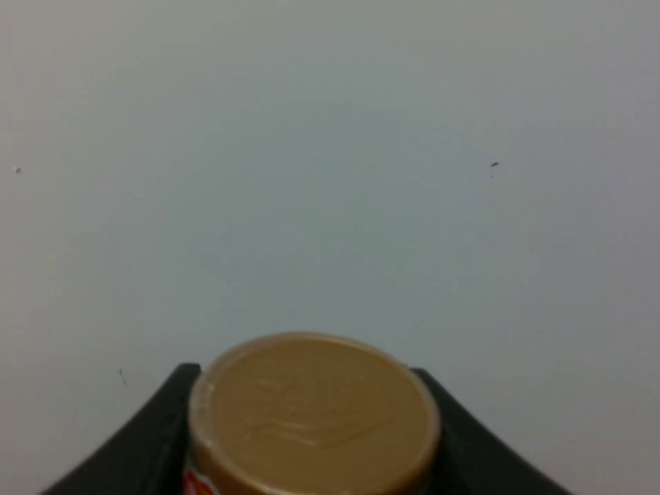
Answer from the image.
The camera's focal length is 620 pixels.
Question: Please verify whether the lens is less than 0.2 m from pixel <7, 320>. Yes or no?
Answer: no

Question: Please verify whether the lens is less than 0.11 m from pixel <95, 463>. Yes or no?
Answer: yes

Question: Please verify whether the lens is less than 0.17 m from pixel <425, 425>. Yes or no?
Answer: yes

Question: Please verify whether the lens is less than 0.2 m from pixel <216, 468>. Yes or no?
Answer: yes

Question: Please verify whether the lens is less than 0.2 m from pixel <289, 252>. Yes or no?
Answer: no

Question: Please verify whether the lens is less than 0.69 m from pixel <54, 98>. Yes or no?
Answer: yes

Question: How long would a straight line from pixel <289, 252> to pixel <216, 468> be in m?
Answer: 0.253 m

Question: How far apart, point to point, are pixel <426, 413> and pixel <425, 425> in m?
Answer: 0.003 m

